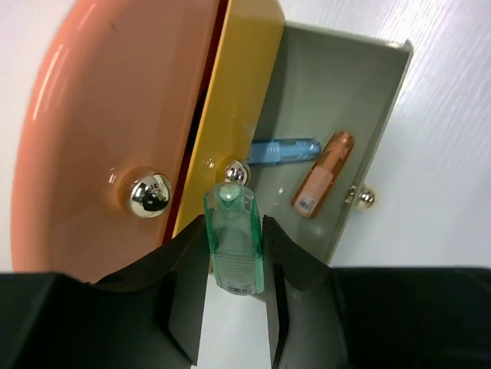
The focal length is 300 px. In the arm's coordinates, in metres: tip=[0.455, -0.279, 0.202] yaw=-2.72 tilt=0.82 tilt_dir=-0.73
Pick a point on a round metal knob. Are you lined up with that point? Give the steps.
Round metal knob: pixel (150, 194)
Going straight down, the gripper lands at: (234, 222)
Error right in the image ≈ -0.024 m
Error up in the image ≈ 0.017 m
Image right, in the arm's axes = (cos(yaw), sin(yaw)) = (cos(-2.72), sin(-2.72)) = (-0.912, -0.409)
Image up, in the arm's axes = (-sin(yaw), cos(yaw)) = (0.409, -0.912)
Move = error right × image right + error up × image up = -0.024 × (-0.912, -0.409) + 0.017 × (0.409, -0.912) = (0.029, -0.006) m
New position = tip + move = (0.455, -0.279) + (0.029, -0.006) = (0.484, -0.285) m
Distance to move = √(0.029² + (-0.006)²) = 0.030 m
Lined up (within 0.02 m)? 0.030 ≥ 0.02, so no
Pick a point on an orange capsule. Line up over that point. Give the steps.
Orange capsule: pixel (309, 197)
Going straight down, the gripper lands at: (234, 222)
Error right in the image ≈ 0.007 m
Error up in the image ≈ -0.012 m (measured in the arm's xy plane; from this camera angle, the point appears above the landing spot)
Image right, in the arm's axes = (cos(yaw), sin(yaw)) = (cos(-2.72), sin(-2.72)) = (-0.912, -0.409)
Image up, in the arm's axes = (-sin(yaw), cos(yaw)) = (0.409, -0.912)
Move = error right × image right + error up × image up = 0.007 × (-0.912, -0.409) + (-0.012) × (0.409, -0.912) = (-0.011, 0.008) m
New position = tip + move = (0.455, -0.279) + (-0.011, 0.008) = (0.444, -0.271) m
Distance to move = √((-0.011)² + 0.008²) = 0.014 m
Lined up already (within 0.02 m)? 0.014 < 0.02, so yes
